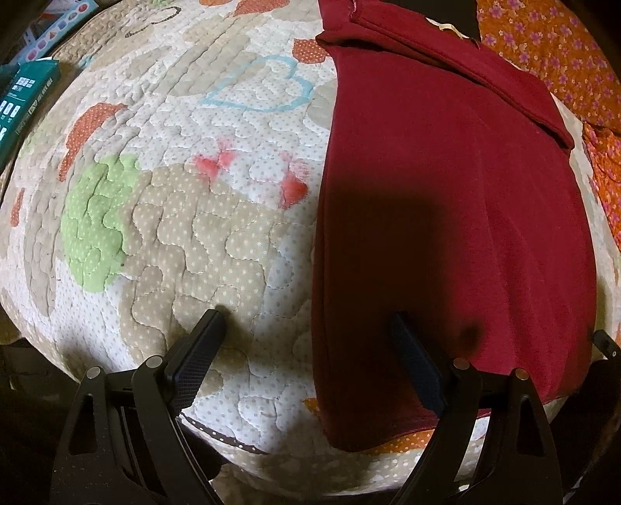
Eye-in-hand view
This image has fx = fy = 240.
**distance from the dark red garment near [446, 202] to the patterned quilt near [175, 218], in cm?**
16.4 centimetres.

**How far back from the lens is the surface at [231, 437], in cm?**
10.0 centimetres.

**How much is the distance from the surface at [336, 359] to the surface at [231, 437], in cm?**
7.8 centimetres.

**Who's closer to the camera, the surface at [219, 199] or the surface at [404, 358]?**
The surface at [404, 358].

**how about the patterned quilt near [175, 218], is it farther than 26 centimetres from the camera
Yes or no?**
No.

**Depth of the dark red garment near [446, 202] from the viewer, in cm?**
12.5 centimetres.

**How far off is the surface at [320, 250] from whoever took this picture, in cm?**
11.5 centimetres.

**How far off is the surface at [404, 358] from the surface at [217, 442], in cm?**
11.2 centimetres.

